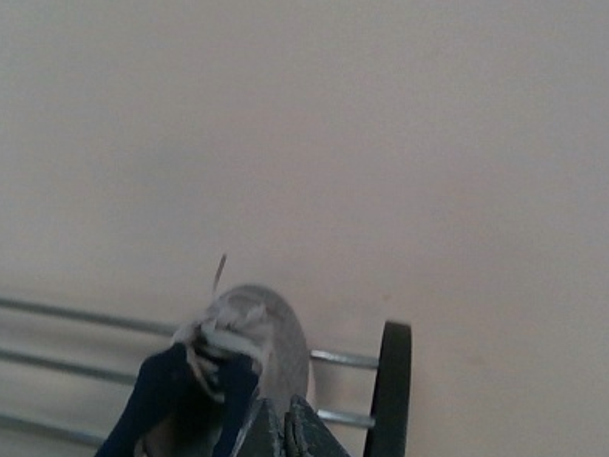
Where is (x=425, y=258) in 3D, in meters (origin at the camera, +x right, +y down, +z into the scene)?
(0.091, 0.024, 0.480)

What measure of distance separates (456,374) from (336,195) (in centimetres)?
19.3

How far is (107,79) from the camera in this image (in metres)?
0.442

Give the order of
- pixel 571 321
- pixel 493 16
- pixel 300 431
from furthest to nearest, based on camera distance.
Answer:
pixel 571 321
pixel 493 16
pixel 300 431

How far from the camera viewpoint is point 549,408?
536 mm

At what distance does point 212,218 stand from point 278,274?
0.233 feet

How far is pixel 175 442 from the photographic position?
0.319 metres

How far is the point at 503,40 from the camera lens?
0.404m

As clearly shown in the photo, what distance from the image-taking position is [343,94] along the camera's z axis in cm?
42.9

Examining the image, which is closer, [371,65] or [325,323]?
[371,65]

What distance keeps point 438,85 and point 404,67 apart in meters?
0.025

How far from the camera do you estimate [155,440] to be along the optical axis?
305 mm

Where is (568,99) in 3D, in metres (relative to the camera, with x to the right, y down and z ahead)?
(0.165, -0.081, 0.417)

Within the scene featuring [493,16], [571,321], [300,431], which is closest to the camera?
[300,431]

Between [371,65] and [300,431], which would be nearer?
[300,431]

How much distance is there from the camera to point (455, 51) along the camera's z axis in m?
0.410

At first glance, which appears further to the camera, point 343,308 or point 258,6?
point 343,308

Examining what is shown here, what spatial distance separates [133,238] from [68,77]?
137 mm

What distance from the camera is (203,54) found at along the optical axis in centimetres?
42.6

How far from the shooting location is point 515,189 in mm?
448

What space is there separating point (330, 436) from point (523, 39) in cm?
37.2

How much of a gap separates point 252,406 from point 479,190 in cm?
23.8

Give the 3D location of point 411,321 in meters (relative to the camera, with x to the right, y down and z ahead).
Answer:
(0.086, 0.076, 0.508)
